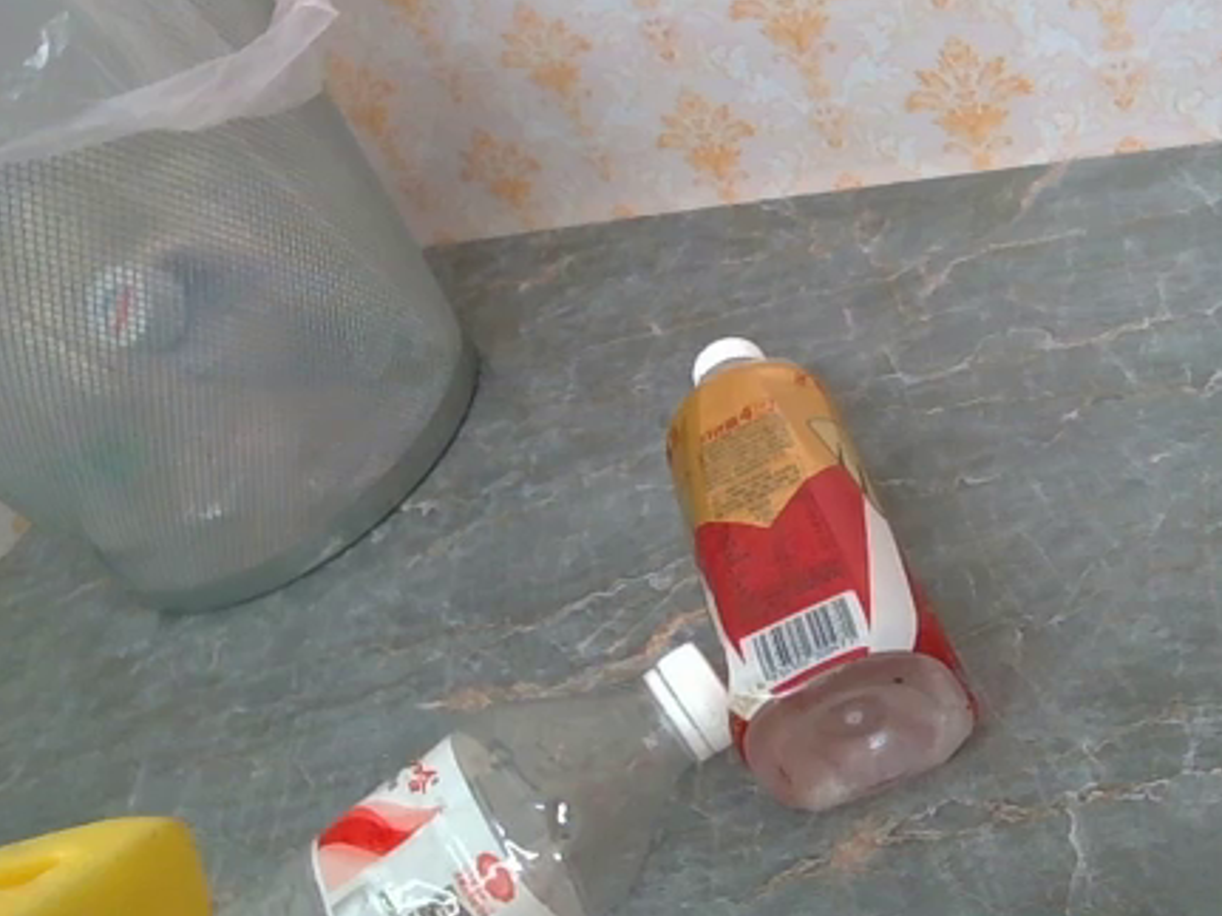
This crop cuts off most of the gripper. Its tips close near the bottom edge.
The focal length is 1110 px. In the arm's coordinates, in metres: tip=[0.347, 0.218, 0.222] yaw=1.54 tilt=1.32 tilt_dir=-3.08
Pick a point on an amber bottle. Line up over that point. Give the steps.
Amber bottle: at (798, 557)
Where the gripper would land: below the picture
Offset right in the picture ≈ -0.039 m
Offset up in the picture ≈ 0.168 m
Picture right, in the arm's axes = (cos(yaw), sin(yaw)) = (cos(1.54), sin(1.54)) = (0.031, 1.000)
Picture up, in the arm's axes = (-sin(yaw), cos(yaw)) = (-1.000, 0.031)
Move = offset right × picture right + offset up × picture up = -0.039 × (0.031, 1.000) + 0.168 × (-1.000, 0.031) = (-0.169, -0.034) m
Goal = tip + move = (0.347, 0.218) + (-0.169, -0.034) = (0.178, 0.184) m
Distance to move = √((-0.169)² + (-0.034)²) = 0.172 m
Already lined up (within 0.02 m)? 0.172 ≥ 0.02, so no
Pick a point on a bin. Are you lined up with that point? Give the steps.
Bin: at (117, 324)
Where the gripper would land: below the picture
Offset right in the picture ≈ -0.271 m
Offset up in the picture ≈ 0.292 m
Picture right, in the arm's axes = (cos(yaw), sin(yaw)) = (cos(1.54), sin(1.54)) = (0.031, 1.000)
Picture up, in the arm's axes = (-sin(yaw), cos(yaw)) = (-1.000, 0.031)
Move = offset right × picture right + offset up × picture up = -0.271 × (0.031, 1.000) + 0.292 × (-1.000, 0.031) = (-0.300, -0.262) m
Goal = tip + move = (0.347, 0.218) + (-0.300, -0.262) = (0.047, -0.044) m
Distance to move = √((-0.300)² + (-0.262)²) = 0.398 m
Lined up (within 0.02 m)? 0.398 ≥ 0.02, so no
